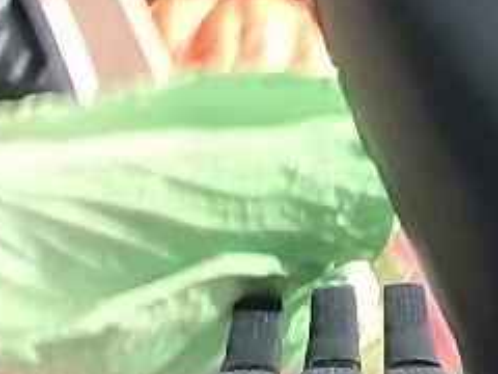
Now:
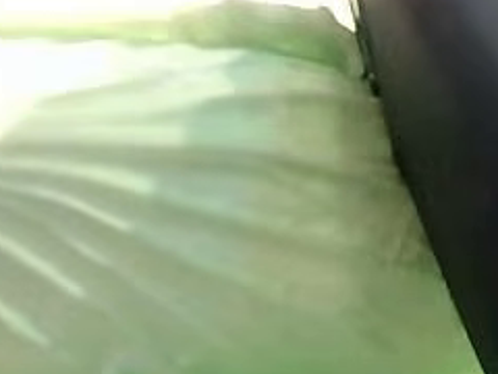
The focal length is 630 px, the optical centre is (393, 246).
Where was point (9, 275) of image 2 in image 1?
[164, 222]
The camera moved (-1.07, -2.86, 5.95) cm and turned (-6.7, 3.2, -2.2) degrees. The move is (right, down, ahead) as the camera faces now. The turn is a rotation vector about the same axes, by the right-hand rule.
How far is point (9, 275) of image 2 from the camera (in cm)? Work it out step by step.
Same point in image 1: (164, 222)
Lens distortion: small
Corrected for the turn = (164, 222) rotated by (6.7, -3.2, 2.2) degrees = (123, 136)
Parallax in y = 136 - 275 = -139 px
Pixels from centre = 136 - 246 = -110 px
Depth = (focal length * move down - pixels from centre * move ahead) / parallax = (630 * (-2.86) - (-110) * 5.95) / (-139) = (-1801.8 - (-654.5)) / (-139) = -1147.3 / (-139) = 8.3 cm
